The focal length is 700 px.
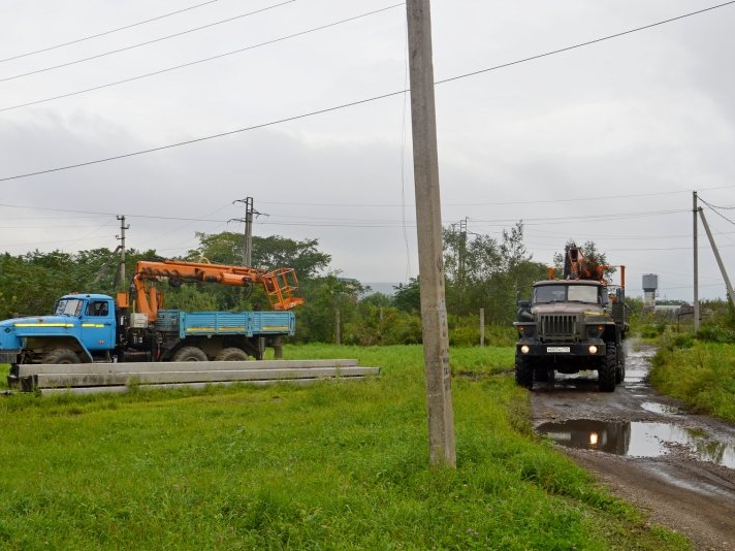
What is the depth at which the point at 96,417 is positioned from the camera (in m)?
11.2

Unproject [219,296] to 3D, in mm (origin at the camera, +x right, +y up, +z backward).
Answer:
(-8601, -1231, -40633)

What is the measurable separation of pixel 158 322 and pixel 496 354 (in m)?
12.7

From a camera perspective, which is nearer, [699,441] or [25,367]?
[699,441]

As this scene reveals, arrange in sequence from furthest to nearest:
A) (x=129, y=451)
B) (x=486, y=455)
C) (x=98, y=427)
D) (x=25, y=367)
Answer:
1. (x=25, y=367)
2. (x=98, y=427)
3. (x=129, y=451)
4. (x=486, y=455)

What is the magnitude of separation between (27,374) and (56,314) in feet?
13.5

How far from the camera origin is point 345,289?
42602 mm

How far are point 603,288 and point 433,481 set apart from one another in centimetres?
1268

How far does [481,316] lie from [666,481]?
2557 centimetres

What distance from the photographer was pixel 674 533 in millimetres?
5445

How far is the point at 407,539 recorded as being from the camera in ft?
16.4

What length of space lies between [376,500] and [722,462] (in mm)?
5159

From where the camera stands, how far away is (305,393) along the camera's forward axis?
1461cm

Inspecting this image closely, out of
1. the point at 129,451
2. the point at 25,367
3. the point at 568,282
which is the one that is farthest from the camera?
the point at 568,282

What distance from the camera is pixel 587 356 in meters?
15.5

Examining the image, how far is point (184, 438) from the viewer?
9415 millimetres

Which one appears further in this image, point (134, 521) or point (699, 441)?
point (699, 441)

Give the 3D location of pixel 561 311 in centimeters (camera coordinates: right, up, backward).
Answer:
(441, -81, -1576)

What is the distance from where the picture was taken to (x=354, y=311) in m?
42.2

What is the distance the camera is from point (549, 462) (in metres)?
7.08

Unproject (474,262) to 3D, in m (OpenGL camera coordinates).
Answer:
(6.71, 0.81, -43.52)

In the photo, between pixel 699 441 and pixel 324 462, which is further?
pixel 699 441

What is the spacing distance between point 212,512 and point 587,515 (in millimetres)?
3070
